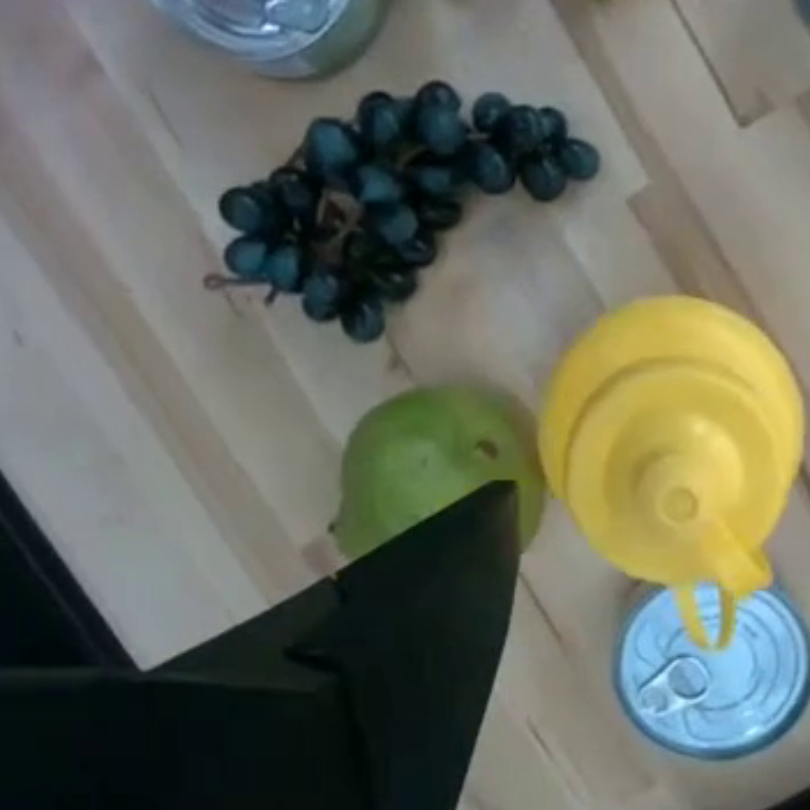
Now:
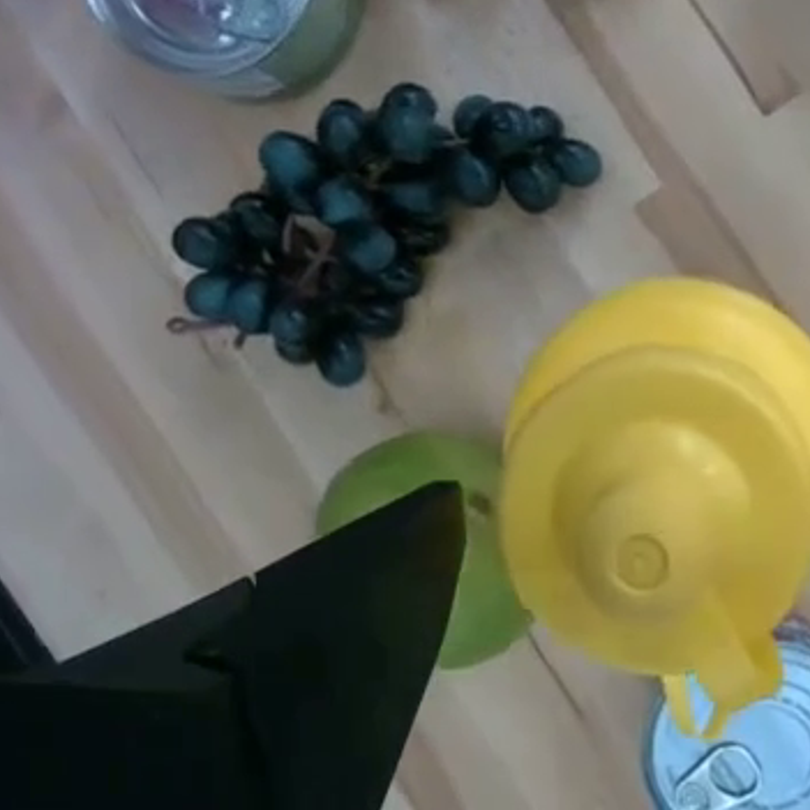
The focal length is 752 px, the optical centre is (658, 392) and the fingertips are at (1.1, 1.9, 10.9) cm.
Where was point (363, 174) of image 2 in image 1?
[392, 158]
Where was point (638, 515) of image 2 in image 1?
[676, 475]
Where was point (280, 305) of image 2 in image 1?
[315, 270]
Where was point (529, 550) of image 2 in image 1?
[593, 496]
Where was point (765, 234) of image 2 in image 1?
[736, 230]
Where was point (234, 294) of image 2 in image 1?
[270, 257]
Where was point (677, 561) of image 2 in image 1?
[701, 504]
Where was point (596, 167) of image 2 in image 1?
[595, 163]
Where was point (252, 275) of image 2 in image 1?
[285, 241]
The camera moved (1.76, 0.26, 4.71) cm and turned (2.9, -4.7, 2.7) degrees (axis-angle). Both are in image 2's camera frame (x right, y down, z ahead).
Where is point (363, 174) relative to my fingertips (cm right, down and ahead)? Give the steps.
Same point in image 1: (392, 158)
Lens distortion: small
Corrected for the turn = (392, 158) rotated by (-2.9, 4.7, -2.7) degrees = (453, 215)
Shift in x = 453 − 363 = 90 px
Pixels from centre = 453 − 658 = -205 px
Depth = (focal length × move right − pixels from centre × move ahead) / shift = (752 × 1.76 − (-205) × 4.71) / 90 = (1323.52 − (-965.55)) / 90 = 2289.07 / 90 = 25.4 cm
Right of the camera = (x − centre x) × depth / focal length = (363 − 658) × 25.4 / 752 = -10.0 cm
Down from the camera = (y − centre y) × depth / focal length = (174 − 392) × 25.4 / 752 = -7.4 cm
From the fingertips = (right, down, depth) − fingertips = (-10.0, -7.4, 25.4) − (1.1, 1.9, 10.9) = (-11.1, -9.3, 14.5) cm
Between the fingers? no
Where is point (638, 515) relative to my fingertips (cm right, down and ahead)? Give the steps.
Same point in image 1: (676, 475)
Lens distortion: small
Corrected for the turn = (676, 475) rotated by (-2.9, 4.7, -2.7) degrees = (743, 512)
Shift in x = 743 − 638 = 105 px
Pixels from centre = 743 − 658 = 85 px
Depth = (focal length × move right − pixels from centre × move ahead) / shift = (752 × 1.76 − 85 × 4.71) / 105 = (1323.52 − 400.35) / 105 = 923.17 / 105 = 8.8 cm
Right of the camera = (x − centre x) × depth / focal length = (638 − 658) × 8.8 / 752 = -0.2 cm
Down from the camera = (y − centre y) × depth / focal length = (515 − 392) × 8.8 / 752 = 1.4 cm
From the fingertips = (right, down, depth) − fingertips = (-0.2, 1.4, 8.8) − (1.1, 1.9, 10.9) = (-1.3, -0.5, -2.1) cm
Between the fingers? maybe
